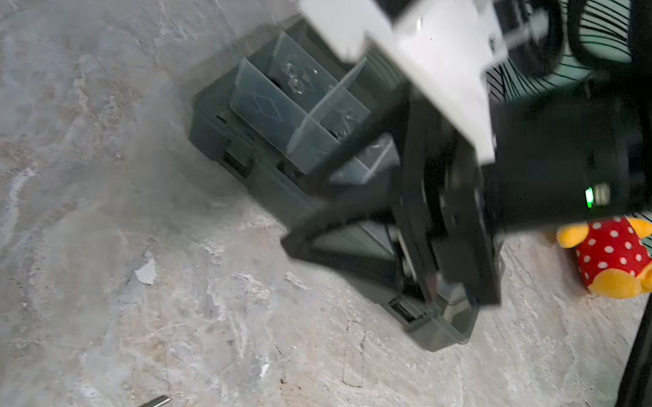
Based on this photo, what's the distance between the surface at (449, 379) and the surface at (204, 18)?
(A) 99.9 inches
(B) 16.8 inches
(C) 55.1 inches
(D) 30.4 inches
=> B
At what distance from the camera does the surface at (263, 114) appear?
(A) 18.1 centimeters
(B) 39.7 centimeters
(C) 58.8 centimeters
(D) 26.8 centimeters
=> B
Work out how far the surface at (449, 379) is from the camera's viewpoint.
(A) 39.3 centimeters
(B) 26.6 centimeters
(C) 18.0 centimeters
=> A
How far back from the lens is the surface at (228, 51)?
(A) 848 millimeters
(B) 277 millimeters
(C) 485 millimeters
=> C
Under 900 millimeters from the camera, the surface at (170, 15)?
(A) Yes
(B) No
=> A
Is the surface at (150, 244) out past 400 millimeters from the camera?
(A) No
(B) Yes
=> A
